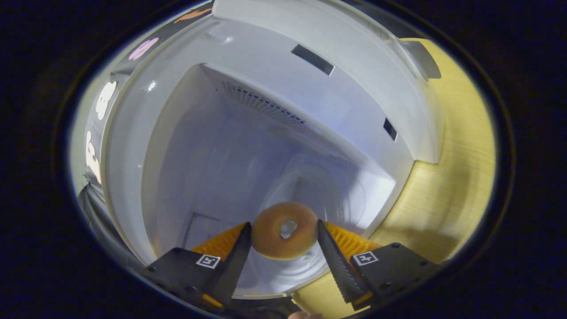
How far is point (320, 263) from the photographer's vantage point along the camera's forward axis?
129mm

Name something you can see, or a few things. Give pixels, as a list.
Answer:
- glass turntable (319, 204)
- brown ring-shaped donut (285, 230)

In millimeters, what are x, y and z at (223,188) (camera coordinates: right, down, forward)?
(-128, 62, 274)

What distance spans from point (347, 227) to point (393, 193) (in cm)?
6.6

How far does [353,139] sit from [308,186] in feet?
0.525

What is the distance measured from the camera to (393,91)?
0.063 m

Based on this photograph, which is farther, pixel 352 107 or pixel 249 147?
pixel 249 147

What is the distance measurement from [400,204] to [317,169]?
0.141 meters

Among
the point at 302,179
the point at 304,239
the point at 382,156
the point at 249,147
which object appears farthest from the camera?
the point at 249,147

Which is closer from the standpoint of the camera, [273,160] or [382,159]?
[382,159]

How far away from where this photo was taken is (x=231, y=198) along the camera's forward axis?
0.286 m

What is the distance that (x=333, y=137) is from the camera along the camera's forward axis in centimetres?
8.1

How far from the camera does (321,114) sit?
0.064 m

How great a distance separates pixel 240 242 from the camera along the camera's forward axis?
90mm

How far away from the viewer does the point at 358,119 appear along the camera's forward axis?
0.071m

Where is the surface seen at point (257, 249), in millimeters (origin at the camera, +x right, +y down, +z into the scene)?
(-24, 87, 102)

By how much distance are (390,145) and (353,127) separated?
0.047 m

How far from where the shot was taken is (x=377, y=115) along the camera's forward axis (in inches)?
2.91
